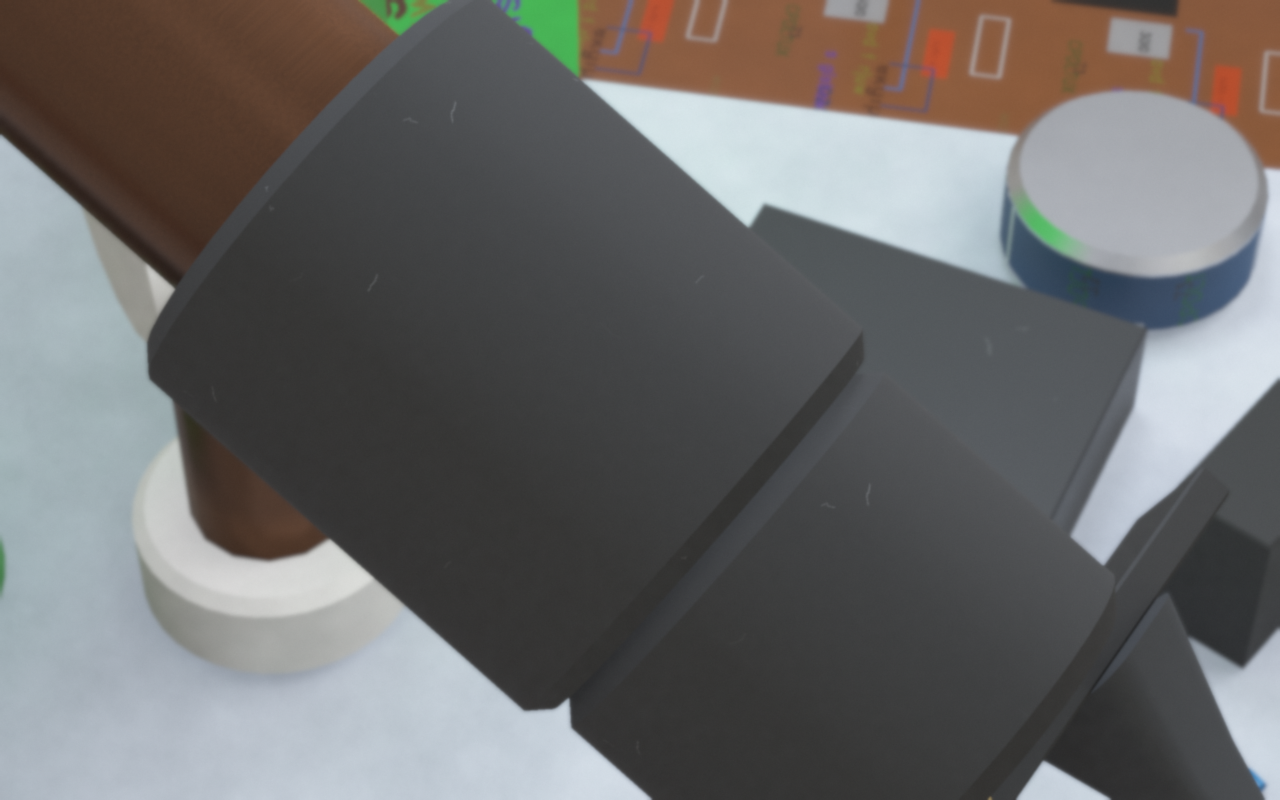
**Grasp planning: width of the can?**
around 85 millimetres

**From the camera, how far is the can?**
around 1048 millimetres

